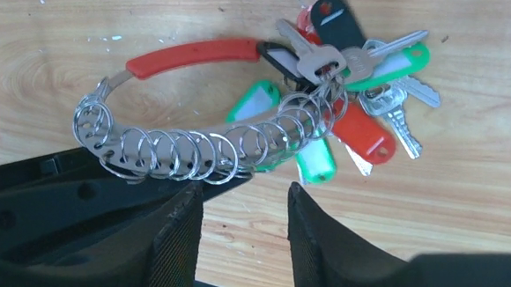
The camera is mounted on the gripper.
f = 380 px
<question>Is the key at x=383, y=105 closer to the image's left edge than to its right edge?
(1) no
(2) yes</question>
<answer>1</answer>
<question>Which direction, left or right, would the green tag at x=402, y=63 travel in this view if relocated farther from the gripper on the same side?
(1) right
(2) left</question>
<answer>1</answer>
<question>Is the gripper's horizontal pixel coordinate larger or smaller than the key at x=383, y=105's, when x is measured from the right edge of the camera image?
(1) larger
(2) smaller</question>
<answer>1</answer>
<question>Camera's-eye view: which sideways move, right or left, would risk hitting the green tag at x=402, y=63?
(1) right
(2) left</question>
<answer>1</answer>
